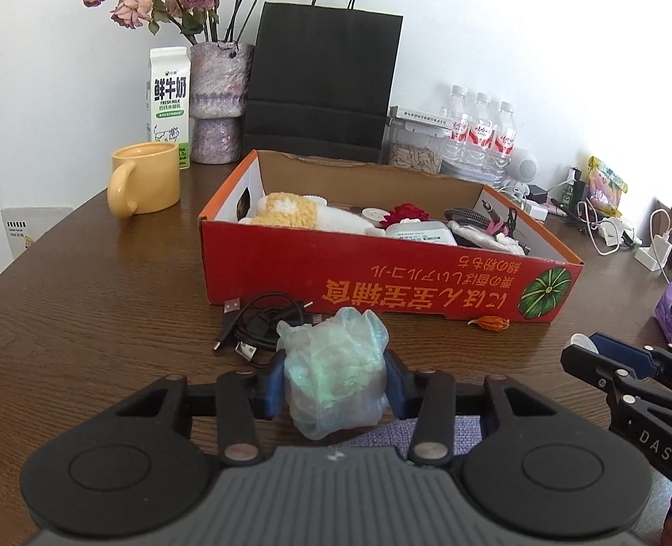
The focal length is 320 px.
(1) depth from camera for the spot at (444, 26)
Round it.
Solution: 52 cm
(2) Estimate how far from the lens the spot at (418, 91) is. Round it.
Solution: 60 cm
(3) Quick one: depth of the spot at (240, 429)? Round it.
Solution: 7 cm
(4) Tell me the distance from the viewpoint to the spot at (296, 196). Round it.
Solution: 28 cm
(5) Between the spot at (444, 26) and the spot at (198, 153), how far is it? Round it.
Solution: 58 cm
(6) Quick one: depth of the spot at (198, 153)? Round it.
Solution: 56 cm
